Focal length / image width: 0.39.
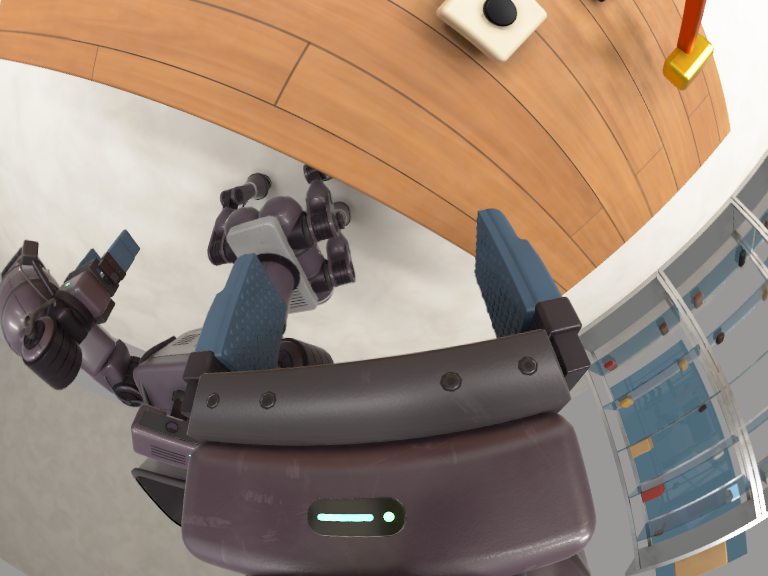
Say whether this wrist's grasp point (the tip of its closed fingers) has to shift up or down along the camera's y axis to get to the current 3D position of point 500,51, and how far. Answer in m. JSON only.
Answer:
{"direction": "up", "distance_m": 0.342}

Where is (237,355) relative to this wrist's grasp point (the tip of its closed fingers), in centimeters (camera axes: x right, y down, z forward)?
(-4.6, 3.5, -3.5)

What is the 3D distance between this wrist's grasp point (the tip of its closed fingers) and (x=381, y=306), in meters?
1.955

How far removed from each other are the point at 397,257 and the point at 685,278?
316.8cm

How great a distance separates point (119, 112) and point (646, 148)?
209.4 cm

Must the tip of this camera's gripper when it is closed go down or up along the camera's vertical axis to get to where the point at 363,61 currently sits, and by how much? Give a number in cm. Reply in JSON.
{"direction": "up", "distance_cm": 36.3}

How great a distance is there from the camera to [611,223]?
65.7 centimetres

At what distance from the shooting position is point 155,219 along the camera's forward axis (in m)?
1.390

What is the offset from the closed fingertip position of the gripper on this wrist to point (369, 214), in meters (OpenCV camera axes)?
(-0.069, -0.373, 1.395)

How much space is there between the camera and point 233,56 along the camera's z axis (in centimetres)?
35.4

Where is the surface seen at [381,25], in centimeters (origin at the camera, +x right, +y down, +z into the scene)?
(-0.4, -42.0, 34.7)

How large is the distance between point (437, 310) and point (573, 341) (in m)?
2.118

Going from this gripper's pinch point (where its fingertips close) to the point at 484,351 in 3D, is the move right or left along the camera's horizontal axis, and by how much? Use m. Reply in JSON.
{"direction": "right", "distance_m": 0.029}

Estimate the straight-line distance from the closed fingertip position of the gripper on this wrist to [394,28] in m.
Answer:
0.463

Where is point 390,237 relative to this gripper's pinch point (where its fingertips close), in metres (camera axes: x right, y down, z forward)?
(0.042, -0.270, 1.515)

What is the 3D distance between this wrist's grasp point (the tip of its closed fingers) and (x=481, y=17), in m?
0.431

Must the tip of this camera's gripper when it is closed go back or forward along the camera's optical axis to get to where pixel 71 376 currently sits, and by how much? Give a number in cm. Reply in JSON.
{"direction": "forward", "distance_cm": 6.6}

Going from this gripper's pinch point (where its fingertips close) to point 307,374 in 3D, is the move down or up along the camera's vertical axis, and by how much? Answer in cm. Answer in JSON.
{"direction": "down", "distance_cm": 3.2}

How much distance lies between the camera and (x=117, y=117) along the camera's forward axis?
90.2 cm

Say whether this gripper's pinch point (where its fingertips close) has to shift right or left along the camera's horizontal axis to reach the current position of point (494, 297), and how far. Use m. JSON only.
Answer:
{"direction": "right", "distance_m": 0.048}
